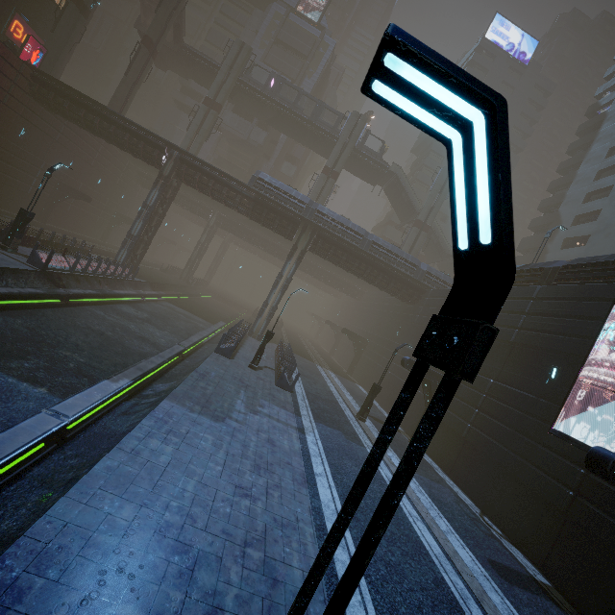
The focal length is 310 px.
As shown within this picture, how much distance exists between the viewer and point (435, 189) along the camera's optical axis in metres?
40.8

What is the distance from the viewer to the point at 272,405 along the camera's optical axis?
1409 cm

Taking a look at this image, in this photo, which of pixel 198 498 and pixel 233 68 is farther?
pixel 233 68

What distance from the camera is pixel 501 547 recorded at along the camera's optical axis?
11633 millimetres

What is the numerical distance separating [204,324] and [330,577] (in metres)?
26.2

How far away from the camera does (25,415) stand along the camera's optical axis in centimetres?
786

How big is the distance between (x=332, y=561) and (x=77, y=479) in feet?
18.1

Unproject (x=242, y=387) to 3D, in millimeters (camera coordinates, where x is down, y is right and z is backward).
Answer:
(3775, -3052, -14469)

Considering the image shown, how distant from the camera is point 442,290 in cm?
2723

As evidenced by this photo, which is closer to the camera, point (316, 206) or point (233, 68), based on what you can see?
point (316, 206)

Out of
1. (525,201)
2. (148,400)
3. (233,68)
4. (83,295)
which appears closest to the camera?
(148,400)

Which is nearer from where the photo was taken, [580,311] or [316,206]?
[580,311]

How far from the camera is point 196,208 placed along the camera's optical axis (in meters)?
46.7

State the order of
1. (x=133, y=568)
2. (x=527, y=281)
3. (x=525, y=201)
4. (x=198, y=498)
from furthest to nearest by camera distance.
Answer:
(x=525, y=201)
(x=527, y=281)
(x=198, y=498)
(x=133, y=568)

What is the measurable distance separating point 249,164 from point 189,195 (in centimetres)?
1186

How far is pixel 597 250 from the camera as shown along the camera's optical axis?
31641mm

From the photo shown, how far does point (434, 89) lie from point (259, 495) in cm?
858

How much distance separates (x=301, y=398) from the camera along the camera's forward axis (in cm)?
1762

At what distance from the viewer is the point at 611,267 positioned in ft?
47.2

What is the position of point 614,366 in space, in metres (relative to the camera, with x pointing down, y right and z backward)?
(2.35, 12.19, -12.21)

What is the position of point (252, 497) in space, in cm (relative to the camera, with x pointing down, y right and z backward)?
(456, -133, -738)

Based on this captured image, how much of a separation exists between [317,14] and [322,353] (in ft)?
196

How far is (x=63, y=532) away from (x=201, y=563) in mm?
2147
